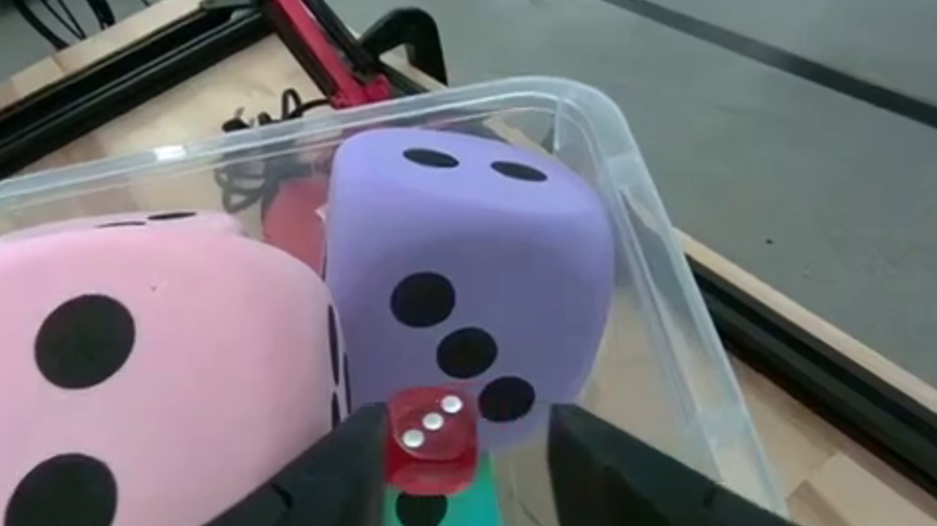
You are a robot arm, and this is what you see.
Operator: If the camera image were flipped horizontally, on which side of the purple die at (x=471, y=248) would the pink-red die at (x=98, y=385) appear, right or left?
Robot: right
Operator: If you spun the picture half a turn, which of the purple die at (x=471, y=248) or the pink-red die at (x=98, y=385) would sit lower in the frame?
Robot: the purple die
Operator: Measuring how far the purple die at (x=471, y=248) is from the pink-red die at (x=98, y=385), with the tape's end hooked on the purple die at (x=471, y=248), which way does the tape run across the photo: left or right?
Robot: left
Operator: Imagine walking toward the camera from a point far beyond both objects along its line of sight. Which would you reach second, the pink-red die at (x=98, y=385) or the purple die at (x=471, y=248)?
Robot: the pink-red die
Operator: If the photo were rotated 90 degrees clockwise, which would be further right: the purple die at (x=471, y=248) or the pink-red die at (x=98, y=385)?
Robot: the purple die
